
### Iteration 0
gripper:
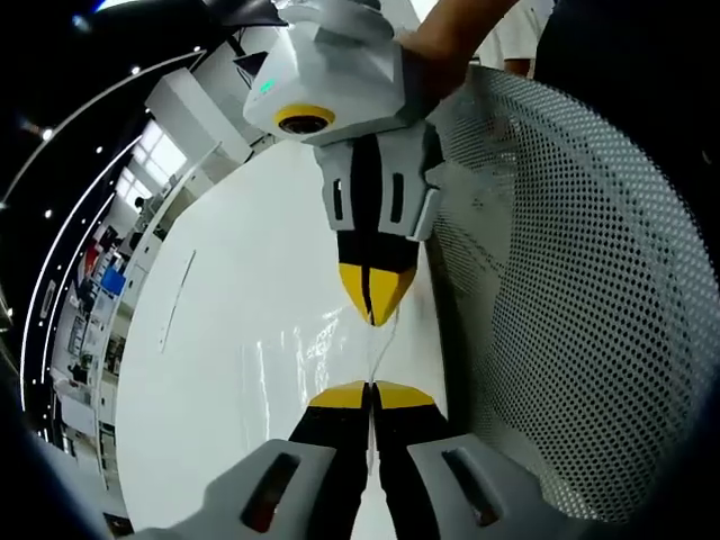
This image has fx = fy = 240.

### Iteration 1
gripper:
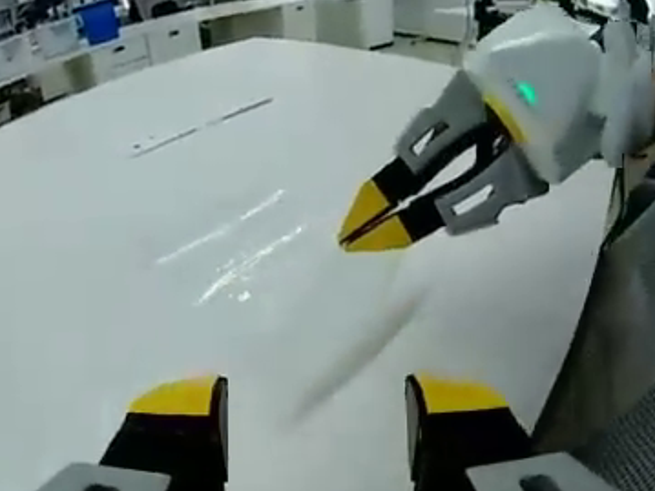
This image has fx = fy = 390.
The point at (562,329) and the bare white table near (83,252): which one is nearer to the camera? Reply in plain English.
Of the point at (562,329) and the bare white table near (83,252), the lower depth value goes to the point at (562,329).

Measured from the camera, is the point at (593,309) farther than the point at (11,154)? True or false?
False.

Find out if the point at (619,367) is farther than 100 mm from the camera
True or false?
True.

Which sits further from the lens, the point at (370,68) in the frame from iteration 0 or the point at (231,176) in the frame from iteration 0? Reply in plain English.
From the camera's viewpoint, the farther of the point at (231,176) in the frame from iteration 0 and the point at (370,68) in the frame from iteration 0 is the point at (231,176) in the frame from iteration 0.

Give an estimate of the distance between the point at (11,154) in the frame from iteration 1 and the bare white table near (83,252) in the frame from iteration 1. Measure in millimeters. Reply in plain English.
The Euclidean distance from the point at (11,154) in the frame from iteration 1 to the bare white table near (83,252) in the frame from iteration 1 measures 493 mm.

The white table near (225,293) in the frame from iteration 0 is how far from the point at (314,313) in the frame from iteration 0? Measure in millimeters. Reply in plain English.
Measured in 3D, the distance from the point at (314,313) in the frame from iteration 0 to the white table near (225,293) in the frame from iteration 0 is 212 mm.

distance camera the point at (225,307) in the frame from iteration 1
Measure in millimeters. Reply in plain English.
The range from the camera to the point at (225,307) in the frame from iteration 1 is 300 mm.

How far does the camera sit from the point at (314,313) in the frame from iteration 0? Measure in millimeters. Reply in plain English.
The point at (314,313) in the frame from iteration 0 sits 260 mm from the camera.

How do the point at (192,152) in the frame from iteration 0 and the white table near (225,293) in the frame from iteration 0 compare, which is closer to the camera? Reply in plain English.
For the point at (192,152) in the frame from iteration 0 versus the white table near (225,293) in the frame from iteration 0, closer to the camera is the white table near (225,293) in the frame from iteration 0.

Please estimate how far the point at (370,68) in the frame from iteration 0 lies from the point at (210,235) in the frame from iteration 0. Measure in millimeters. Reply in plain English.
The straight-line distance between the point at (370,68) in the frame from iteration 0 and the point at (210,235) in the frame from iteration 0 is 628 mm.

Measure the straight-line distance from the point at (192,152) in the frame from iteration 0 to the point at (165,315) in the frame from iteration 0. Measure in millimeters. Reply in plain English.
A string stretched from the point at (192,152) in the frame from iteration 0 to the point at (165,315) in the frame from iteration 0 would measure 4473 mm.

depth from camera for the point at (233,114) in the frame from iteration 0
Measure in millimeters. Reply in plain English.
Measured from the camera, the point at (233,114) in the frame from iteration 0 is 3507 mm away.

